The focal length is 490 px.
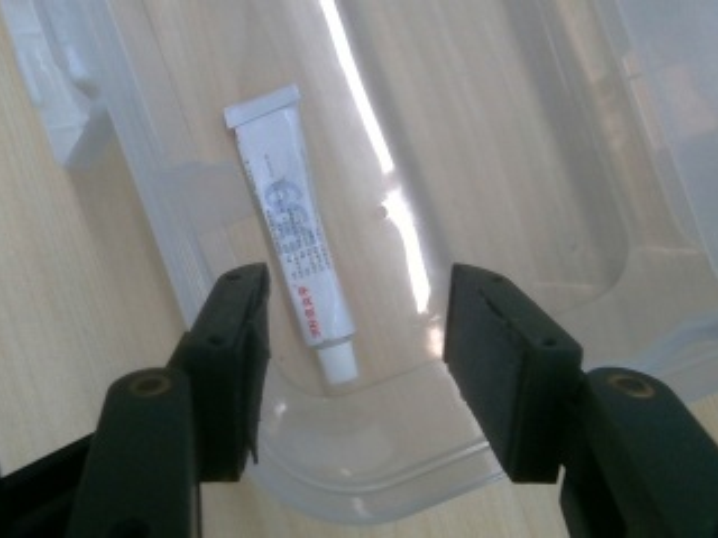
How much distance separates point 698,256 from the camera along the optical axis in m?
0.246

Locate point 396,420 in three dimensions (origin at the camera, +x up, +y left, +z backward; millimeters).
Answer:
(-69, -16, -225)

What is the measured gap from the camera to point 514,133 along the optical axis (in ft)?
0.766

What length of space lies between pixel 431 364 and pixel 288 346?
66mm

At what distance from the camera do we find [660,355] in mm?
242

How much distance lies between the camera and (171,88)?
8.35 inches

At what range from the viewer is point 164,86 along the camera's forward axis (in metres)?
0.212

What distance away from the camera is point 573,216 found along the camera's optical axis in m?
0.237

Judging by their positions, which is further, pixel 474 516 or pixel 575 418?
pixel 474 516

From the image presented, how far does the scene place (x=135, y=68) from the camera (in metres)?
0.210

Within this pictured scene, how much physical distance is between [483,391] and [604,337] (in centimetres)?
17.6

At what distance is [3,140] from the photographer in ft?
0.664

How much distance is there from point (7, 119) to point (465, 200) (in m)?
0.210

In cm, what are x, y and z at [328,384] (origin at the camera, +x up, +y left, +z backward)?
(-5.2, 1.4, -22.1)

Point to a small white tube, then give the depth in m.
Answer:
(292, 225), 0.202 m

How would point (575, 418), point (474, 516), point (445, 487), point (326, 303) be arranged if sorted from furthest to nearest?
1. point (474, 516)
2. point (326, 303)
3. point (445, 487)
4. point (575, 418)

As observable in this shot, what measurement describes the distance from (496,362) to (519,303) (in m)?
0.011

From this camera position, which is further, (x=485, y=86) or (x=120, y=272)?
(x=485, y=86)
